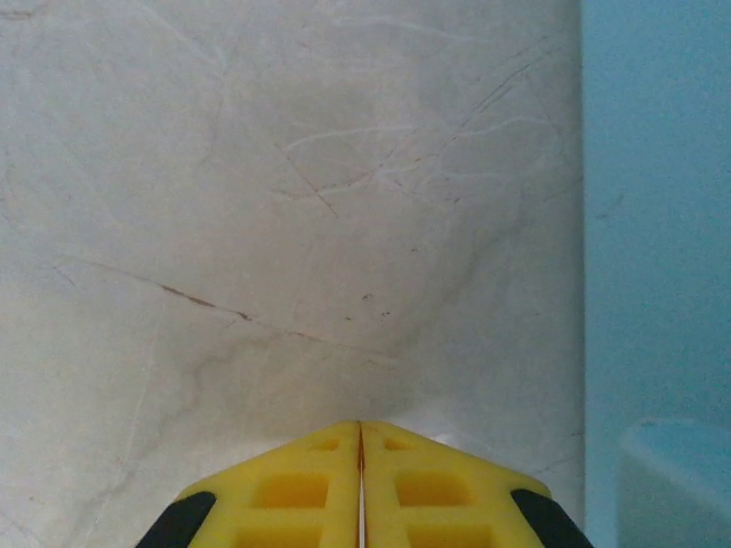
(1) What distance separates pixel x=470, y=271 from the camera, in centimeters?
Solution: 9.2
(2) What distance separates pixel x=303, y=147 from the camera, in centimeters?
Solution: 8.1
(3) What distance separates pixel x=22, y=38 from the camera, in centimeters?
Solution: 7.0
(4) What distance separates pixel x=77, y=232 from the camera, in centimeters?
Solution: 7.9
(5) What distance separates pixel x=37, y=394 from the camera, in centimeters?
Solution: 8.6
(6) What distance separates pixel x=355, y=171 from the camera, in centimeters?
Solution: 8.3
